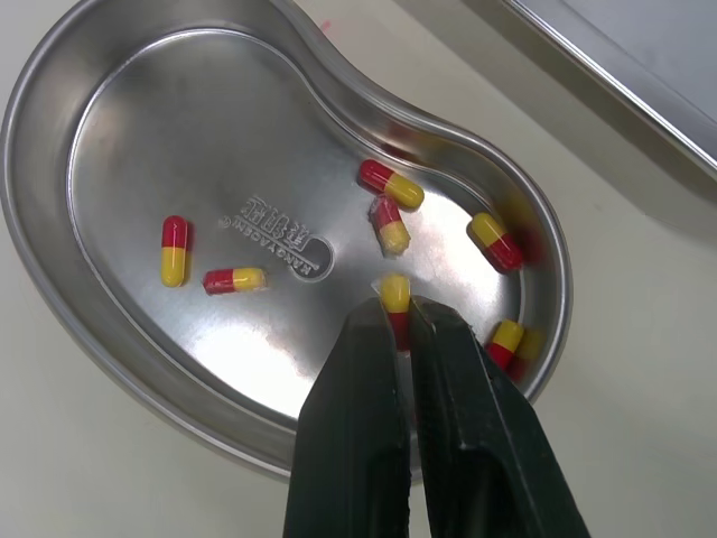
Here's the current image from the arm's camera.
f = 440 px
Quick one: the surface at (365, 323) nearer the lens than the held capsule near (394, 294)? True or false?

true

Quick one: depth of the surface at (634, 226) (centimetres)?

roughly 14.3 cm

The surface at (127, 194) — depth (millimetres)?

roughly 147 mm

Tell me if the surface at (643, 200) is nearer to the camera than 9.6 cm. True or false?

false

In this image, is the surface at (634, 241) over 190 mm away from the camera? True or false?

false

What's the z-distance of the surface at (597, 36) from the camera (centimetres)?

roughly 12.6 cm

